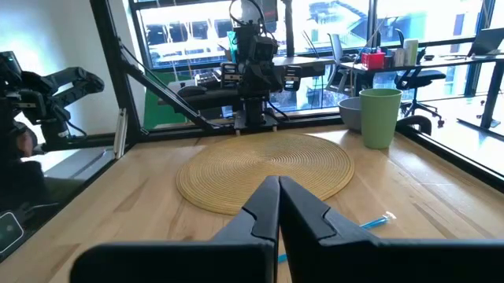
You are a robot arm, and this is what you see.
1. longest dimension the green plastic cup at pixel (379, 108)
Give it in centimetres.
13.9 cm
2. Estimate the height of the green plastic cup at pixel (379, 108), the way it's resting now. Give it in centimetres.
11.6 cm
